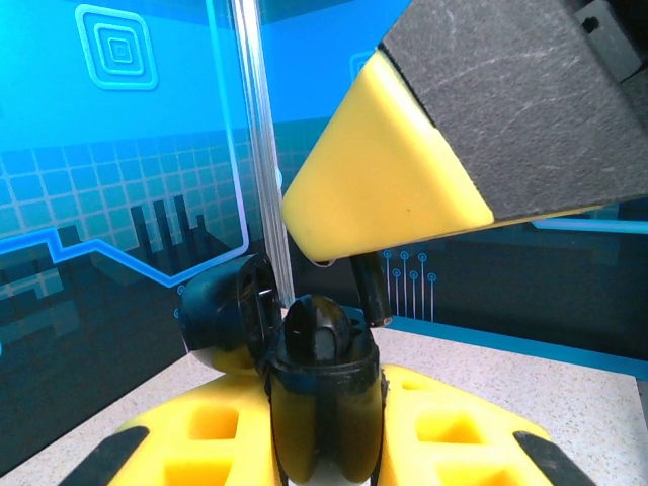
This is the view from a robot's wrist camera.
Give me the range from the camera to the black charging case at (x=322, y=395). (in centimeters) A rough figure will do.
Approx. 7 centimetres
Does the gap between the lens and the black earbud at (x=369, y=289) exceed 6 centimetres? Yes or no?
Yes
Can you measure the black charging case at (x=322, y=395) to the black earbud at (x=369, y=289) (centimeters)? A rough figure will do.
Approx. 3 centimetres
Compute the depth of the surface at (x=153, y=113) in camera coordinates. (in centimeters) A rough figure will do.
Approx. 66 centimetres
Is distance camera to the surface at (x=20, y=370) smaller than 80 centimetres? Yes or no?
Yes
